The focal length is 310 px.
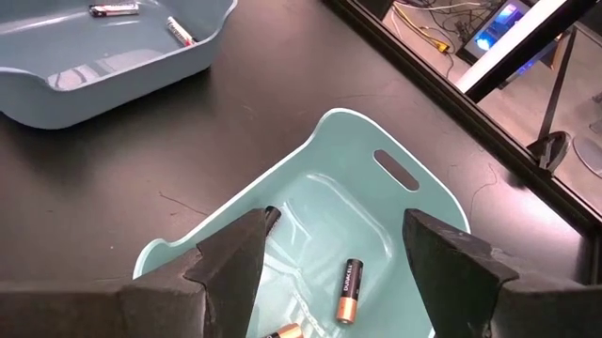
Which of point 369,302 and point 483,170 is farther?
point 483,170

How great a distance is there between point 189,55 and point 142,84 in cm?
5.0

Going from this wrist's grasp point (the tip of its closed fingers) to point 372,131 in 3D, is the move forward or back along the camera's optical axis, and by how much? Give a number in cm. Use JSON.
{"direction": "forward", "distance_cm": 15.2}

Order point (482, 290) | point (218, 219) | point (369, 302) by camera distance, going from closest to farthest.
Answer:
point (482, 290)
point (218, 219)
point (369, 302)

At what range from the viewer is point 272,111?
13.91 inches

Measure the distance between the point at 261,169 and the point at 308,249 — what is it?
9.3cm

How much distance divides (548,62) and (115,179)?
394.3 centimetres

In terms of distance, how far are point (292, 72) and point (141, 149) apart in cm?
20.4

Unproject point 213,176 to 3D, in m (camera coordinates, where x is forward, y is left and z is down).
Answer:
(0.292, 0.086, 0.007)

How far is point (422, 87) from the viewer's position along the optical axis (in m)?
0.476

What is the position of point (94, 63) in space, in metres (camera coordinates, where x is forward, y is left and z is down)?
(0.299, 0.206, -0.104)

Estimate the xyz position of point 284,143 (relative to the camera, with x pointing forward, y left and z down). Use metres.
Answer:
(0.338, 0.021, -0.029)

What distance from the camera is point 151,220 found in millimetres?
256

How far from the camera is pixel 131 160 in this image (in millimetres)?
272

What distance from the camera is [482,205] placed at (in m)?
0.403

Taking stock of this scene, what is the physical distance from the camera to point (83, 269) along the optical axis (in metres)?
0.224

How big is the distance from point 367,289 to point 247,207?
0.455ft

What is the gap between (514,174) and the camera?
0.456 metres

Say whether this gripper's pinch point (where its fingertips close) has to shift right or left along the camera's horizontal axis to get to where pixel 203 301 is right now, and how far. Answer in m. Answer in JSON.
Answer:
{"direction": "left", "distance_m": 0.030}

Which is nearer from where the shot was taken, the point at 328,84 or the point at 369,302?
the point at 369,302

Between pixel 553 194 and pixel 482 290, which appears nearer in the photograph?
pixel 482 290

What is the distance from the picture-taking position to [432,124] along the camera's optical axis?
1.454ft

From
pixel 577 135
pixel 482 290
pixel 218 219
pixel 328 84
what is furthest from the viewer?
pixel 577 135

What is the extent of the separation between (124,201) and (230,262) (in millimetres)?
225

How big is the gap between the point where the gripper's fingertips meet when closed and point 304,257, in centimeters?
18.5

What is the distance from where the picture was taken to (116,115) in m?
0.286

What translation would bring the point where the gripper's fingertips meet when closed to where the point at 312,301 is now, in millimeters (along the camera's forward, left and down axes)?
(159, 3, 98)
